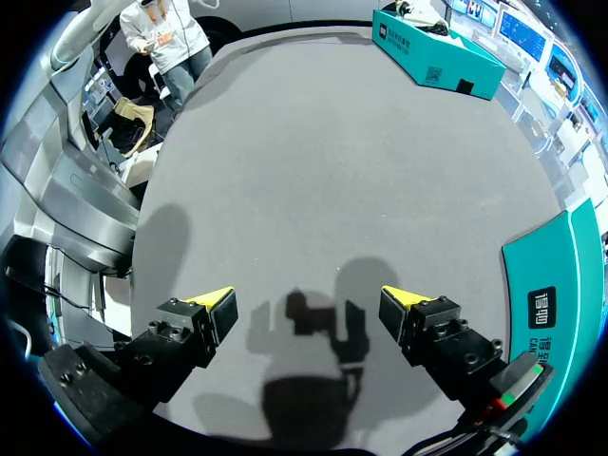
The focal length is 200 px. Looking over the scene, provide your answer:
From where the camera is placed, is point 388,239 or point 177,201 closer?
point 388,239

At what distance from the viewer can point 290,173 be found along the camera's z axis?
0.281m

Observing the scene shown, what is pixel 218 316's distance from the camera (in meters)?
0.084

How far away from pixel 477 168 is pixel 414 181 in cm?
15.1

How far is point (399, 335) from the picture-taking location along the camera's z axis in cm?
7.5

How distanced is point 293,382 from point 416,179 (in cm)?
31.2

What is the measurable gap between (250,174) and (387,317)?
263 mm

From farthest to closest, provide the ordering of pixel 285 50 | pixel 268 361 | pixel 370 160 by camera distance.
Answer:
1. pixel 285 50
2. pixel 370 160
3. pixel 268 361

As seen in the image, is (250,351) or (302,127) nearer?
(250,351)

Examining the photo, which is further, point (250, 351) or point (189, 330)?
point (250, 351)

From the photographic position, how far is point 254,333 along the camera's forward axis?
20.2cm

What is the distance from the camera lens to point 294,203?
26.1 centimetres

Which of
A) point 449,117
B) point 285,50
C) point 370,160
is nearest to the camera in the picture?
point 370,160

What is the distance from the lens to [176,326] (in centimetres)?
6.2

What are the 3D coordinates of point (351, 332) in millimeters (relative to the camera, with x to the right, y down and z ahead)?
(49, 126, 193)

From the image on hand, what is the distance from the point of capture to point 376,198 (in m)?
0.252

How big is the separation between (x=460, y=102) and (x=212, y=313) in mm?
591

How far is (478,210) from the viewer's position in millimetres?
227

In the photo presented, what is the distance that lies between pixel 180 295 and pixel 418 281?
311 millimetres

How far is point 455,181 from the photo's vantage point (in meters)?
0.249

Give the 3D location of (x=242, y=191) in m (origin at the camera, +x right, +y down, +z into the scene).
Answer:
(-0.094, -0.040, 0.278)

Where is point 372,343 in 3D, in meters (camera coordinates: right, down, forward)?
(0.072, 0.139, 0.185)

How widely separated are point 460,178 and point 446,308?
28.5cm
